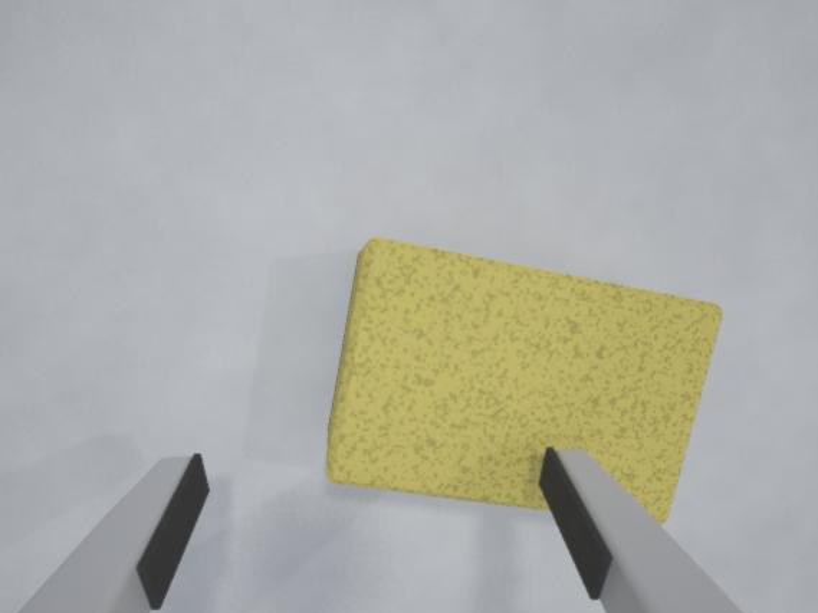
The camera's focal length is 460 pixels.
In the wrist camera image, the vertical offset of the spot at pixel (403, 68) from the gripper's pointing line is 0.087 m up.
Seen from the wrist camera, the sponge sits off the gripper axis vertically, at 0.018 m up.
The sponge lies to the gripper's right.
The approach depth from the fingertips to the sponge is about 0.011 m.
